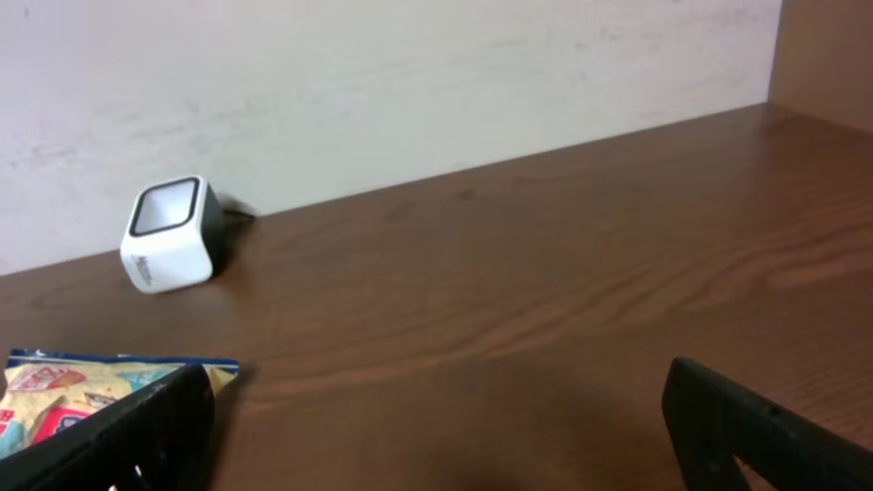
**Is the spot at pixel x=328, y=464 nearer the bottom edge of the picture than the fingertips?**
Yes.

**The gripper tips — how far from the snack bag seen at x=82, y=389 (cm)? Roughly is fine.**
27 centimeters.

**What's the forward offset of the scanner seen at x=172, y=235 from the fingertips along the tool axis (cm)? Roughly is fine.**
33 centimeters ahead.

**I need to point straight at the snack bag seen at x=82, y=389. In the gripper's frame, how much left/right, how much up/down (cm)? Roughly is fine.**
Move the gripper 21 centimeters left and 12 centimeters down.

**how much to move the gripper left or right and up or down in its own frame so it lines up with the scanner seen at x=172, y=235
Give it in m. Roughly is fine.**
The alignment correction needed for the scanner seen at x=172, y=235 in the tool frame is 0.27 meters left and 0.11 meters down.

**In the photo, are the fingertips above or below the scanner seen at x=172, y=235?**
The fingertips appear below the scanner seen at x=172, y=235 in the photo.

